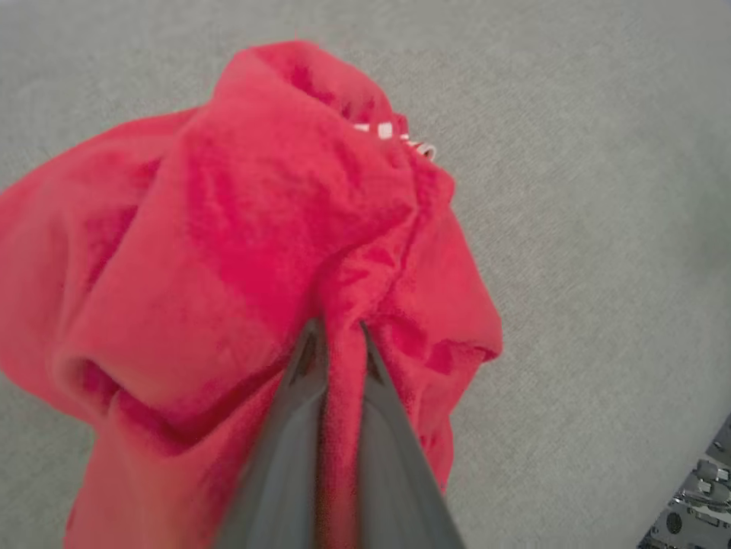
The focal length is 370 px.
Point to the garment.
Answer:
(252,222)

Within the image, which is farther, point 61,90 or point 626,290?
point 626,290

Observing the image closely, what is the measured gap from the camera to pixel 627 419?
0.225 metres

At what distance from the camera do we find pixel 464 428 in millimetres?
190

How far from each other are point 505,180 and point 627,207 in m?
0.094

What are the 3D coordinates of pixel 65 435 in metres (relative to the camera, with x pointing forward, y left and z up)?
(0.141, 0.121, -0.065)

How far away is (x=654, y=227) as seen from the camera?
257mm

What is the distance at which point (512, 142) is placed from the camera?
0.772 feet

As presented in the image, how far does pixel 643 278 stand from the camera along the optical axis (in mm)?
245

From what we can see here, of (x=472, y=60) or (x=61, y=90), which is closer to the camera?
(x=61, y=90)

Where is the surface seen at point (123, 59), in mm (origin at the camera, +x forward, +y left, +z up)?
(190, 133, 119)

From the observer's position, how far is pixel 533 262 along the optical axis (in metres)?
0.220

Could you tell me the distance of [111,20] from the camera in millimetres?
197

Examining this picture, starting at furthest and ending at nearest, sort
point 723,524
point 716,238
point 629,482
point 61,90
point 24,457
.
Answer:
point 723,524
point 716,238
point 629,482
point 61,90
point 24,457

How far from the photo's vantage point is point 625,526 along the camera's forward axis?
0.702 feet

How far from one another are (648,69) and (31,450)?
0.457 m

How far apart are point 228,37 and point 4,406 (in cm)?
21.6

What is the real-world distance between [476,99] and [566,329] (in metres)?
0.150
